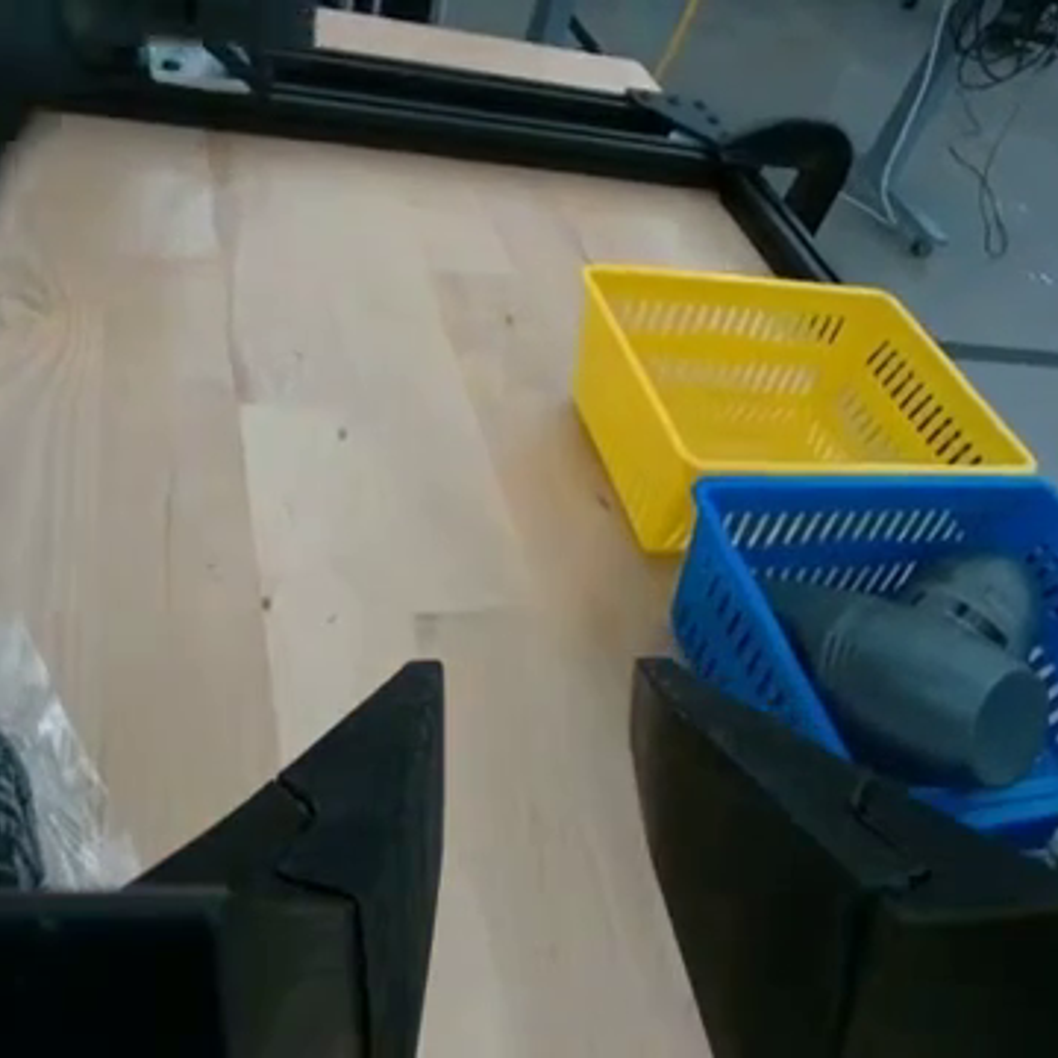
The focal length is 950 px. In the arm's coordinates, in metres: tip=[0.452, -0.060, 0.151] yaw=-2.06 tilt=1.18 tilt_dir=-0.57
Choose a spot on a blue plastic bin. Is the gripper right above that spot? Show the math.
Blue plastic bin: at (827, 530)
Going straight down, the gripper lands: below the picture
Gap right in the picture ≈ 0.143 m
Gap up in the picture ≈ 0.169 m
Picture right, in the arm's axes = (cos(yaw), sin(yaw)) = (cos(-2.06), sin(-2.06)) = (-0.470, -0.883)
Picture up, in the arm's axes = (-sin(yaw), cos(yaw)) = (0.883, -0.470)
Move = gap right * picture right + gap up * picture up = 0.143 * (-0.470, -0.883) + 0.169 * (0.883, -0.470) = (0.082, -0.206) m
Goal = tip + move = (0.452, -0.060) + (0.082, -0.206) = (0.534, -0.266) m
Distance to move = sqrt(0.082^2 + (-0.206)^2) = 0.222 m
Lined up (within 0.02 m)? 0.222 >= 0.02, so no
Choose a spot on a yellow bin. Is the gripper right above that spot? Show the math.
Yellow bin: at (747, 377)
Going straight down, the gripper lands: below the picture
Gap right in the picture ≈ 0.151 m
Gap up in the picture ≈ 0.285 m
Picture right, in the arm's axes = (cos(yaw), sin(yaw)) = (cos(-2.06), sin(-2.06)) = (-0.470, -0.883)
Picture up, in the arm's axes = (-sin(yaw), cos(yaw)) = (0.883, -0.470)
Move = gap right * picture right + gap up * picture up = 0.151 * (-0.470, -0.883) + 0.285 * (0.883, -0.470) = (0.181, -0.267) m
Goal = tip + move = (0.452, -0.060) + (0.181, -0.267) = (0.633, -0.327) m
Distance to move = sqrt(0.181^2 + (-0.267)^2) = 0.323 m
Lined up (within 0.02 m)? 0.323 >= 0.02, so no
